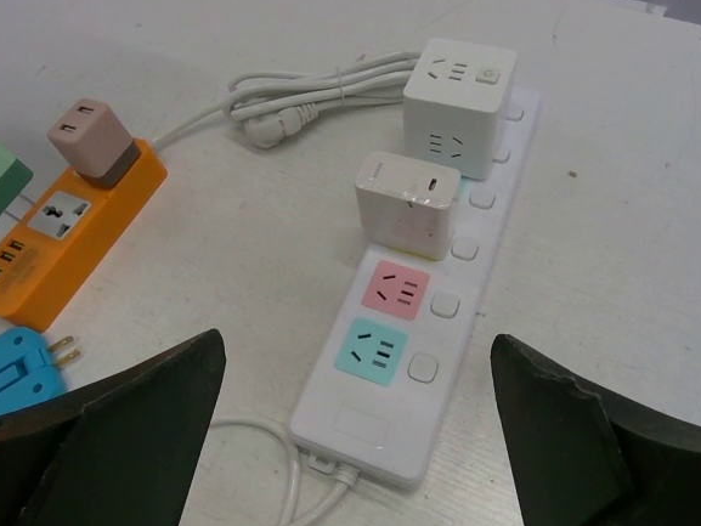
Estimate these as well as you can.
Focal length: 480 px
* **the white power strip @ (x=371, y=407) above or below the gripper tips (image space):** below
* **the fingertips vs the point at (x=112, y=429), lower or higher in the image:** higher
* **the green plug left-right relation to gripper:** left
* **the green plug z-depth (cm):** 26.2
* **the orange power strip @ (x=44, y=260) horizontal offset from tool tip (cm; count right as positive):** -21.7
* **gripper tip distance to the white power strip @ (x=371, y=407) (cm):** 11.9
